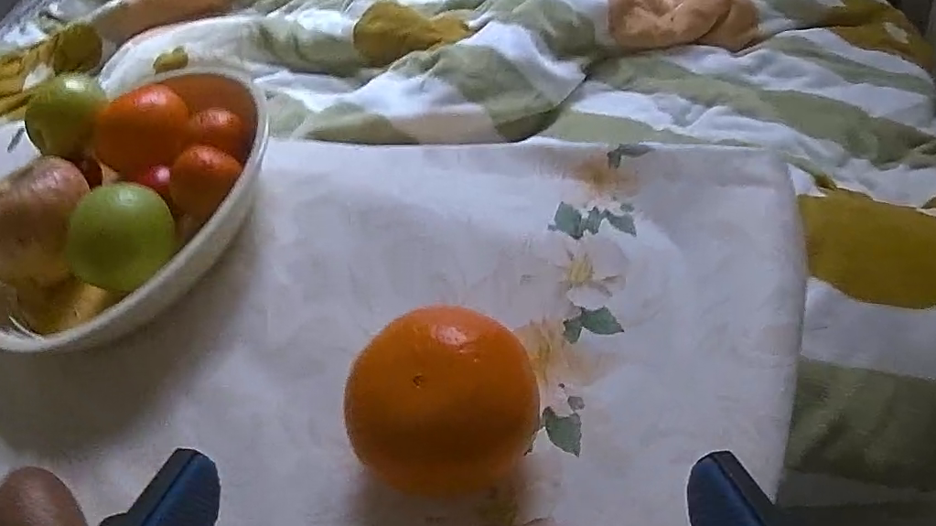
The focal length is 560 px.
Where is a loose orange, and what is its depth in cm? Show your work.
Location: (440, 399)
Opposite edges: (344, 401), (540, 401)
Size in pixels = 540 − 344 = 196 px
Real size ≈ 5.7 cm
Depth = focal length × real size / size in pixels = 560 × 5.7 / 196 = 16.3 cm
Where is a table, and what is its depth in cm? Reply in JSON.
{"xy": [356, 242], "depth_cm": 24.6}
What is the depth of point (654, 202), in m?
0.234
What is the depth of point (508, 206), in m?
0.249
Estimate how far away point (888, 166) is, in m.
0.457
